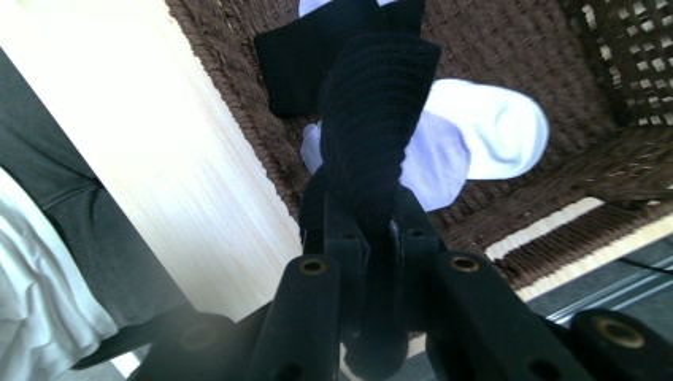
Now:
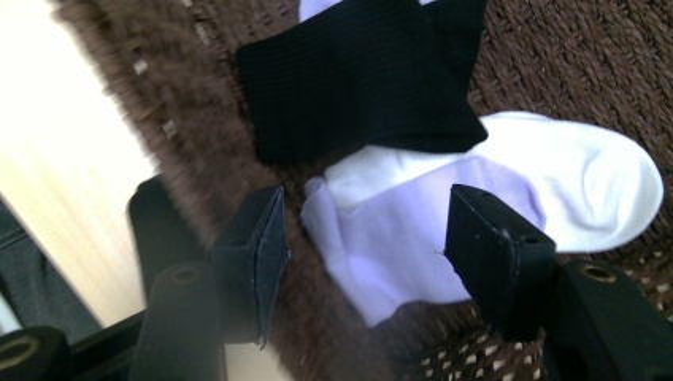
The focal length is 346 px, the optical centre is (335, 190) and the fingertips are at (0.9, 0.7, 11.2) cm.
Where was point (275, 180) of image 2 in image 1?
[281, 127]
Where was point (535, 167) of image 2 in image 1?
[463, 117]
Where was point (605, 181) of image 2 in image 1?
[511, 128]
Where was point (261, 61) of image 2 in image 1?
[271, 45]
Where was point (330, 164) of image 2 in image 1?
[321, 118]
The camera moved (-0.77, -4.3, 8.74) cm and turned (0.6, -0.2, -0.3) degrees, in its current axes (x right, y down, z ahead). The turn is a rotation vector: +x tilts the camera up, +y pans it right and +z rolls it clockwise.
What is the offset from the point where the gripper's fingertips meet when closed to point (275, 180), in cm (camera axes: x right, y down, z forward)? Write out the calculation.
Match in image 1: (281, 127)
Lens distortion: small
Corrected for the turn = (281, 127) rotated by (-0.6, 0.2, 0.3) degrees = (283, 130)
Disparity in y = 130 - 180 = -50 px
Pixels from centre = 130 - 190 = -60 px
Depth = (focal length × move down - pixels from centre × move ahead) / disparity = (346 × (-4.3) - (-60) × 8.74) / (-50) = (-1487.8 - (-524.4)) / (-50) = -963.4 / (-50) = 19.3 cm
Right of the camera = (x - centre x) × depth / focal length = (275 - 335) × 19.3 / 346 = -3.3 cm
Down from the camera = (y - centre y) × depth / focal length = (180 - 190) × 19.3 / 346 = -0.6 cm
From the fingertips = (right, down, depth) - fingertips = (-3.3, -0.6, 19.3) - (0.9, 0.7, 11.2) = (-4.2, -1.3, 8.1) cm
Would the fingertips close on that exact spot? no
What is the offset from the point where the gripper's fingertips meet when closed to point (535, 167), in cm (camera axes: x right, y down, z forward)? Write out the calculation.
Match in image 1: (463, 117)
Lens distortion: small
Corrected for the turn = (463, 117) rotated by (-0.6, 0.2, 0.3) degrees = (464, 121)
Disparity in x = 464 - 535 = -71 px
Pixels from centre = 464 - 335 = 129 px
Depth = (focal length × move right - pixels from centre × move ahead) / disparity = (346 × (-0.77) - 129 × 8.74) / (-71) = (-266.42 - 1127.46) / (-71) = -1393.88 / (-71) = 19.6 cm
Right of the camera = (x - centre x) × depth / focal length = (535 - 335) × 19.6 / 346 = 11.3 cm
Down from the camera = (y - centre y) × depth / focal length = (167 - 190) × 19.6 / 346 = -1.3 cm
From the fingertips = (right, down, depth) - fingertips = (11.3, -1.3, 19.6) - (0.9, 0.7, 11.2) = (10.4, -2.0, 8.4) cm
Would the fingertips close on that exact spot? no
